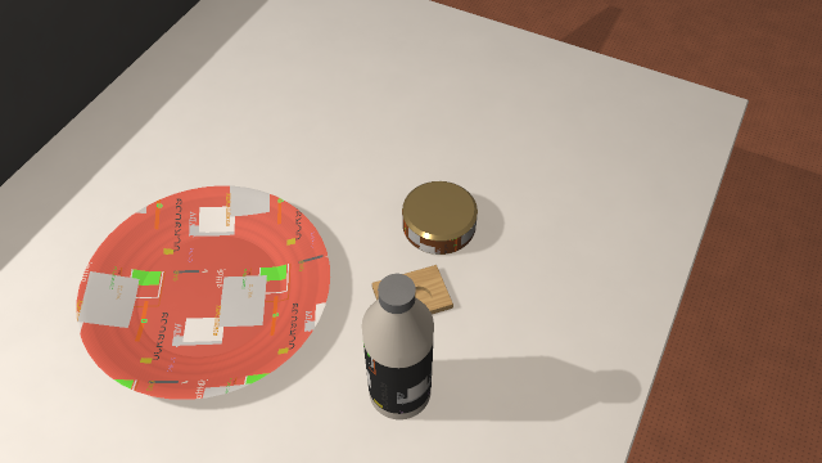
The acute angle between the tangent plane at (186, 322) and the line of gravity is 90 degrees.
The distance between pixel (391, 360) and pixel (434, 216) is 24.3 cm.
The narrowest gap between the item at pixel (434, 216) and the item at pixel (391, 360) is 13.4 cm.
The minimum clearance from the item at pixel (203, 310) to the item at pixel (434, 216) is 9.2 cm.
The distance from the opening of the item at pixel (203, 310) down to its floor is 2.2 cm.
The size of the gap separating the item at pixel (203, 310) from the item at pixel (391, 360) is 7.2 cm.
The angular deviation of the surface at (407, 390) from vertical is 0 degrees.
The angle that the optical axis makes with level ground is 54 degrees.
